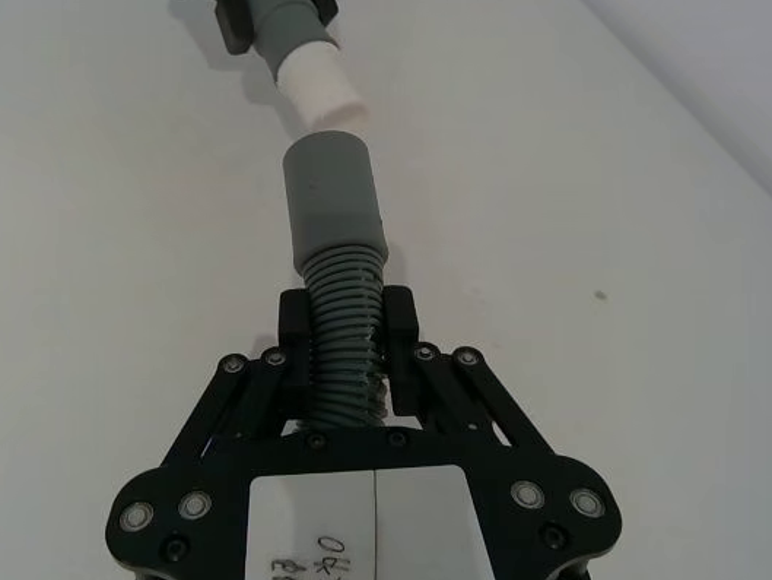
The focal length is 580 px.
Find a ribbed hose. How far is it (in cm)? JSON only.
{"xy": [345, 273], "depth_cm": 16.5}
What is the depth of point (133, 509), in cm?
10.9
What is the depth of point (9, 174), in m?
0.266
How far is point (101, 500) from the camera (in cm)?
20.1
